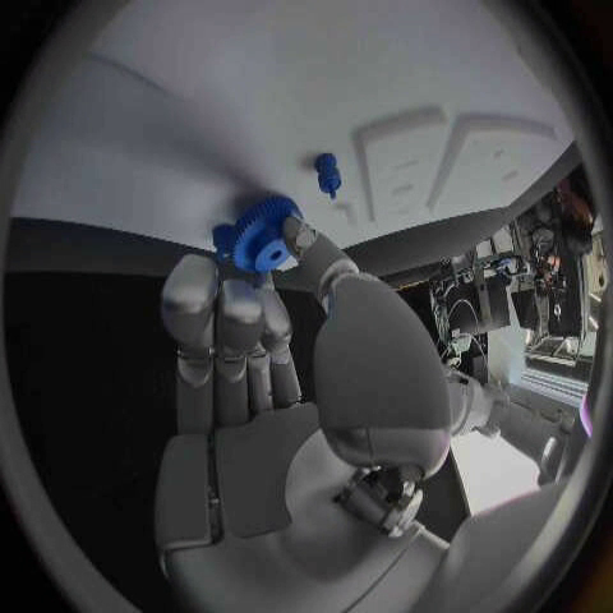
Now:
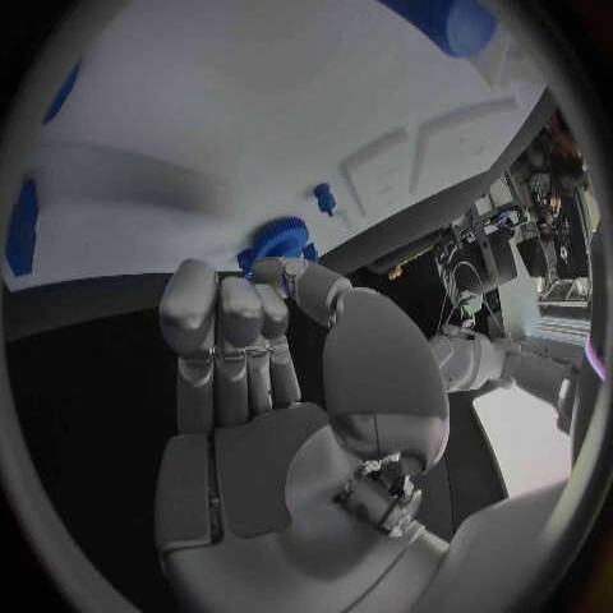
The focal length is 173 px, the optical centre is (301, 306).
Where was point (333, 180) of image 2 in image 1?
[341, 154]
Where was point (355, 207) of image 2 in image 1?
[363, 203]
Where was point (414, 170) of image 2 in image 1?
[439, 175]
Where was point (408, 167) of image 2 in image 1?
[434, 168]
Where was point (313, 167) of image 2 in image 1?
[318, 124]
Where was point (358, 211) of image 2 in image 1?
[365, 209]
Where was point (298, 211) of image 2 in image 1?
[292, 188]
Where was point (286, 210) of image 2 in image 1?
[280, 182]
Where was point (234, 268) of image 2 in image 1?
[211, 246]
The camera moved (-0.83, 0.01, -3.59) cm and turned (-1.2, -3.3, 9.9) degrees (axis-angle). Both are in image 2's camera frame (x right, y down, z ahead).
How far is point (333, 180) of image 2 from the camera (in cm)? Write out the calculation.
In image 1: (341, 154)
Lens distortion: too large to triangulate
Depth by eye ≈ 12.0 cm
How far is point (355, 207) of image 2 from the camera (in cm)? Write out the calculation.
In image 1: (363, 203)
Lens distortion: too large to triangulate
Depth by eye ≈ 17.2 cm
